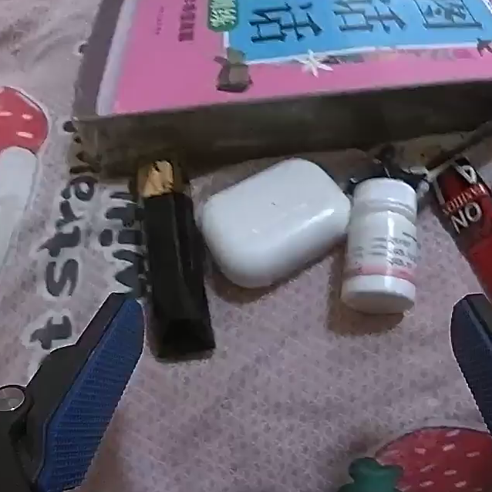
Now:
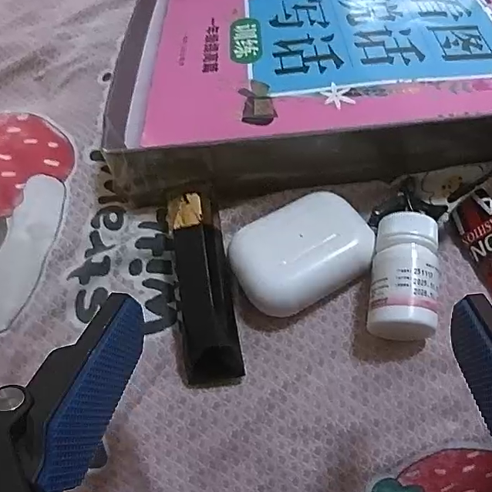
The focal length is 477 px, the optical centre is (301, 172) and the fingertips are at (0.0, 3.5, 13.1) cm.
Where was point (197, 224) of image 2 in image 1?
[168, 193]
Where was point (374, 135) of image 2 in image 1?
[351, 101]
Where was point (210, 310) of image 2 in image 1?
[180, 281]
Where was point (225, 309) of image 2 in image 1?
[195, 280]
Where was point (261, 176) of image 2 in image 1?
[234, 144]
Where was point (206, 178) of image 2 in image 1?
[178, 146]
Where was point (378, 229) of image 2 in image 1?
[353, 197]
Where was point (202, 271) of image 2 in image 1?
[172, 240]
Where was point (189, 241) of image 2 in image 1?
[159, 211]
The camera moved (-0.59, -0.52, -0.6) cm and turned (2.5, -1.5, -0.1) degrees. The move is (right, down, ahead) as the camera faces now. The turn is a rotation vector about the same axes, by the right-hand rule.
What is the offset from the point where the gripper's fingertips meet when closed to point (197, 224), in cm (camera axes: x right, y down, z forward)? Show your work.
Same point in image 1: (168, 193)
Lens distortion: too large to triangulate
Depth by eye ≈ 19.1 cm
Right of the camera = (x - centre x) × depth / focal length = (197 - 301) × 19.1 / 477 = -4.2 cm
Down from the camera = (y - centre y) × depth / focal length = (224 - 172) × 19.1 / 477 = 2.1 cm
From the fingertips = (right, down, depth) - fingertips = (-4.2, 2.1, 19.1) - (0.0, 3.5, 13.1) = (-4.2, -1.4, 6.0) cm
Between the fingers? no
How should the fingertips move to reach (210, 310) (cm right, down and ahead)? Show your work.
Same point in image 1: (180, 281)
Lens distortion: too large to triangulate
Depth by eye ≈ 17.2 cm
Right of the camera ≈ -3.4 cm
Down from the camera ≈ 5.2 cm
From the fingertips = (right, down, depth) - fingertips = (-3.4, 5.2, 17.2) - (0.0, 3.5, 13.1) = (-3.4, 1.7, 4.1) cm
Between the fingers? no
